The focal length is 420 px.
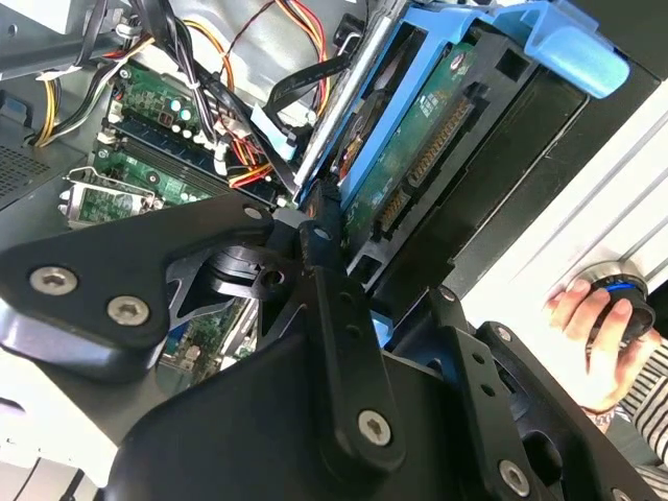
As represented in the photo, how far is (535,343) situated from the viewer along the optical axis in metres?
0.467

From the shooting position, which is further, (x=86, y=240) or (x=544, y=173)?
(x=544, y=173)

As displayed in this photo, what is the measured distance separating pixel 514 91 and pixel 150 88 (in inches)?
11.75

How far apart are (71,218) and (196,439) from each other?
36.4cm

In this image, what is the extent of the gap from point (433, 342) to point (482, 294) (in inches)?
14.02

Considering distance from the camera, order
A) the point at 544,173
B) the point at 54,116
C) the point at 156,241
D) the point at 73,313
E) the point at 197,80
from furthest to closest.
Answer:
the point at 54,116 > the point at 197,80 > the point at 544,173 > the point at 156,241 > the point at 73,313

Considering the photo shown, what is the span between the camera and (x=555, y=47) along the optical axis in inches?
3.47

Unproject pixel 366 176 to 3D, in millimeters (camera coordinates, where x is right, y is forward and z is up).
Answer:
(13, 150, 26)

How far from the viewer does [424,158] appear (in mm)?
117

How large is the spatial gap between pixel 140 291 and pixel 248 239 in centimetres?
4.0

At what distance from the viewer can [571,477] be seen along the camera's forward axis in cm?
8.2

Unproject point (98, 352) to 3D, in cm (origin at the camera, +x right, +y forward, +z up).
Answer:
(-3.4, 6.0, -1.5)

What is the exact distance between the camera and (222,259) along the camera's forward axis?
4.04 inches

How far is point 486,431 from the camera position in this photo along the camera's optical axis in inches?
2.82

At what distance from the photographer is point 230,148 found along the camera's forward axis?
0.284 metres

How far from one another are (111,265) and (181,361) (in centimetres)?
39.3

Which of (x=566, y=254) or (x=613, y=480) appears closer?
(x=613, y=480)

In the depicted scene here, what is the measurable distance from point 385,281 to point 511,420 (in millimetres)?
58

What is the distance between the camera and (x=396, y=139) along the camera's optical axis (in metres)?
0.139

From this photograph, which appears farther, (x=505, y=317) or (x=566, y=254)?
(x=505, y=317)

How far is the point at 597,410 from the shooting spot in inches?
17.30

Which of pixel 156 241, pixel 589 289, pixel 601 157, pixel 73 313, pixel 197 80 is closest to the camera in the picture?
pixel 73 313

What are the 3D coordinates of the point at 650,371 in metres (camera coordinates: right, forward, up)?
(0.469, 0.602, -0.180)
